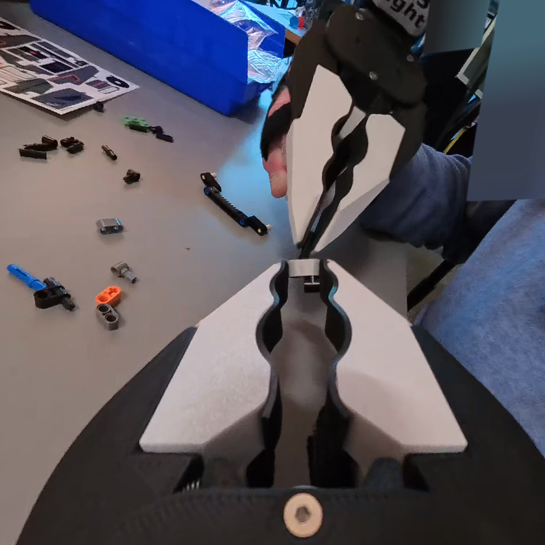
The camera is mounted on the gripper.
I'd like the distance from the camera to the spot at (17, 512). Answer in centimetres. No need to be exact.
13
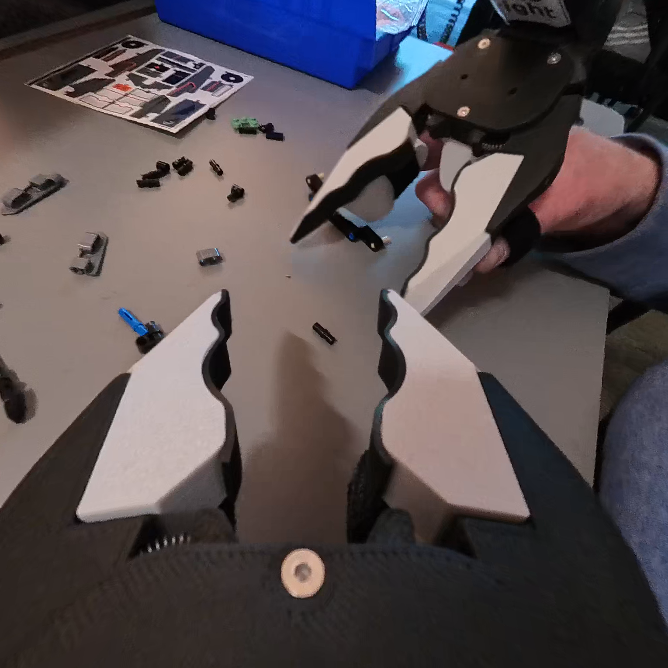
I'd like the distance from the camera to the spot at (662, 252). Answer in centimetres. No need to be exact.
25
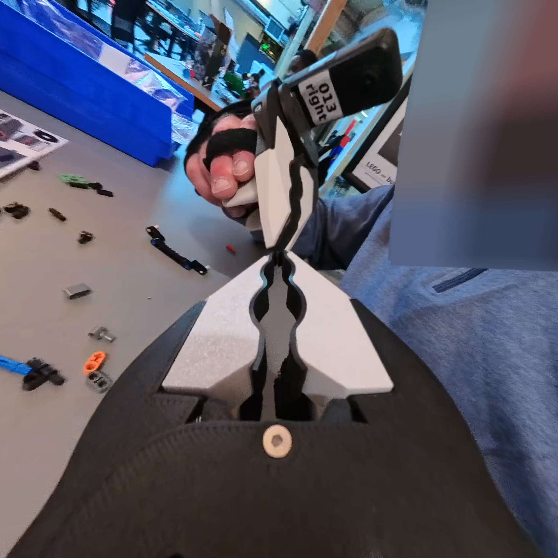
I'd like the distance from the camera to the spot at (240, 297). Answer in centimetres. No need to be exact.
10
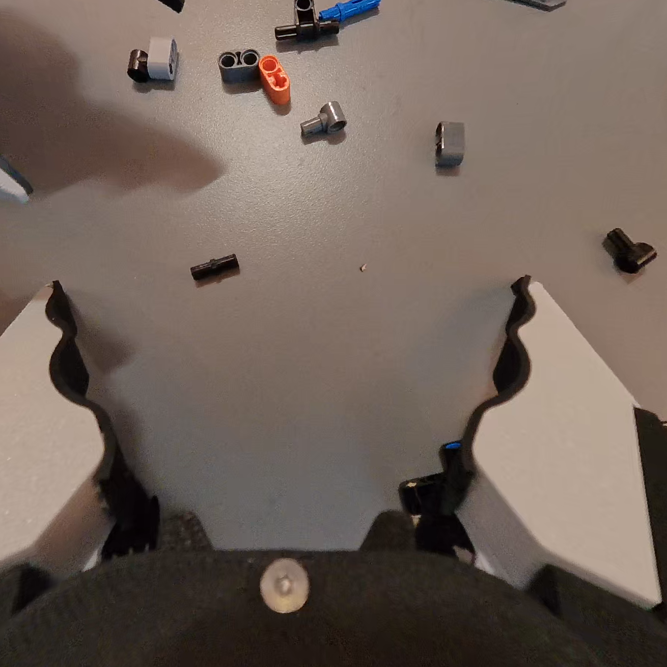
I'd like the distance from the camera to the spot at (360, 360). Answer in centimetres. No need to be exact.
14
